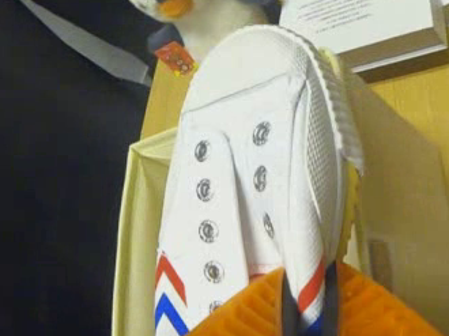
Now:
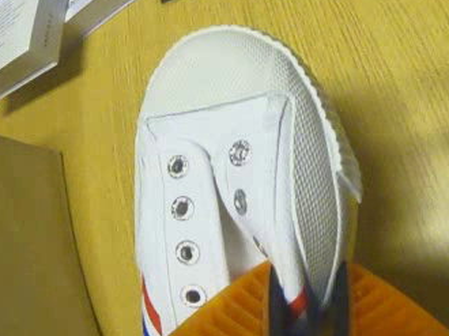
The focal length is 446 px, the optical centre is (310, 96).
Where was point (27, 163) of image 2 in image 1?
[426, 155]
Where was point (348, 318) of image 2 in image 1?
on the gripper
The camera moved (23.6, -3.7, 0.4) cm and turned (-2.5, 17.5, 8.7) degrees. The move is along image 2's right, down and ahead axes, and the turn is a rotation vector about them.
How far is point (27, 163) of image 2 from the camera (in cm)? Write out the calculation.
Match in image 1: (426, 155)
Lens distortion: too large to triangulate
Depth by eye ≈ 32.8 cm
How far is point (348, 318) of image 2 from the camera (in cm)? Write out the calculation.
Match in image 1: it moves with the camera, so can't triangulate
Depth by eye ≈ 10.3 cm
